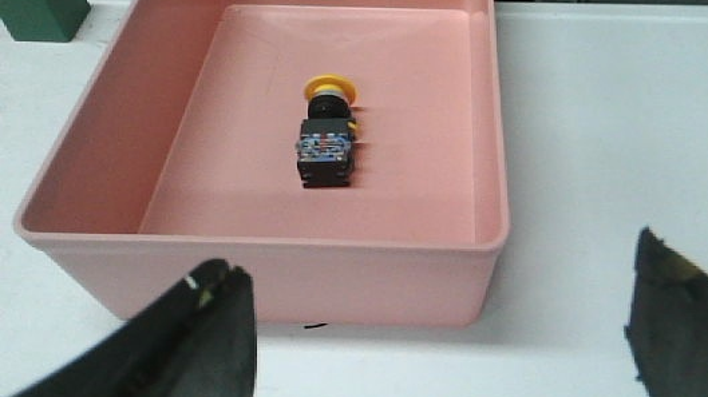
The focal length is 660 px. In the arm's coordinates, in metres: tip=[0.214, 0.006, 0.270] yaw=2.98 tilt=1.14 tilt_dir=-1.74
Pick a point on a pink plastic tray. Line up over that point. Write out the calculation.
Pink plastic tray: at (167, 174)
Spot straight below the gripper: below the image
Gap right in the image ≈ -0.185 m
Gap up in the image ≈ 0.239 m
Image right, in the arm's axes = (cos(yaw), sin(yaw)) = (cos(2.98), sin(2.98)) = (-0.987, 0.161)
Image up, in the arm's axes = (-sin(yaw), cos(yaw)) = (-0.161, -0.987)
Move = gap right × image right + gap up × image up = -0.185 × (-0.987, 0.161) + 0.239 × (-0.161, -0.987) = (0.144, -0.266) m
New position = tip + move = (0.214, 0.006) + (0.144, -0.266) = (0.358, -0.260) m
Length of the move = √(0.144² + (-0.266)²) = 0.302 m
Already lined up (within 0.02 m)? 0.302 ≥ 0.02, so no
